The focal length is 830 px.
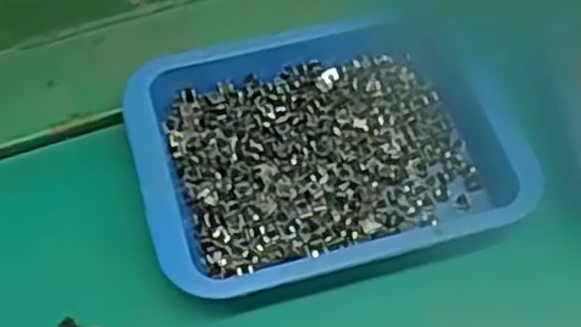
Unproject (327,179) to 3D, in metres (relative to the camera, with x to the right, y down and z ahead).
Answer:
(0.016, 0.007, 0.352)

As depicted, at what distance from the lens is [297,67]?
382 millimetres

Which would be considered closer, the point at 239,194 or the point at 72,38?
the point at 239,194

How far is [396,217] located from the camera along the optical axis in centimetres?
34.6

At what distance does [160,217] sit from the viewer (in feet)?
1.07

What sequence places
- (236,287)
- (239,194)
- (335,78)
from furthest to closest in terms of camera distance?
1. (335,78)
2. (239,194)
3. (236,287)

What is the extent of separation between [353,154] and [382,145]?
14 mm

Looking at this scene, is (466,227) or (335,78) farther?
(335,78)

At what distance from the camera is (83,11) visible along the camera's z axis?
0.42 m

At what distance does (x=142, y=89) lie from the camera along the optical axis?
0.36 meters

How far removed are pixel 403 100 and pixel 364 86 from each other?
1.9 centimetres

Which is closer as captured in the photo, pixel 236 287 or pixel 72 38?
pixel 236 287

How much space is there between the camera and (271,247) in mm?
338

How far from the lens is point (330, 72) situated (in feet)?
1.27

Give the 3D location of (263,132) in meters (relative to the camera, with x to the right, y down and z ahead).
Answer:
(-0.012, -0.013, 0.362)

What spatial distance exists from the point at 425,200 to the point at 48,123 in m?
0.17

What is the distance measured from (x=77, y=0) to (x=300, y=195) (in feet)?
0.54

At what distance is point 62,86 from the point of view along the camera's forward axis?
1.239ft

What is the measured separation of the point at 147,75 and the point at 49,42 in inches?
2.47

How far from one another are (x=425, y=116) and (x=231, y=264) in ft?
0.37

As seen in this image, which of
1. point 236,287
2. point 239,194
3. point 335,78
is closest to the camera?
point 236,287

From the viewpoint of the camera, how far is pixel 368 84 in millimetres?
381

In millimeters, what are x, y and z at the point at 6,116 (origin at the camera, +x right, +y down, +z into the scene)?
(-126, -21, 370)
